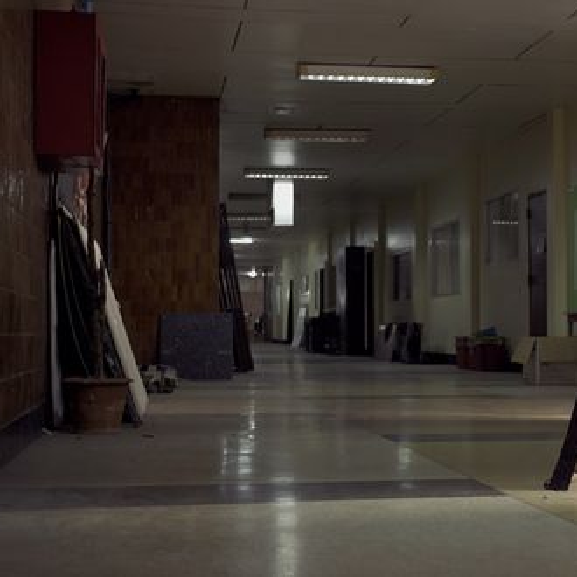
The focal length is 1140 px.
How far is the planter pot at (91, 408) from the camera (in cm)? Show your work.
Opposite edges: (64, 401), (127, 401)
Real size ≈ 33.4 cm
Size in pixels = 127 - 64 = 63 px
Distance from the camera = focal length · real size / size in pixels = 1140 · 33.4 / 63 = 604.4 cm
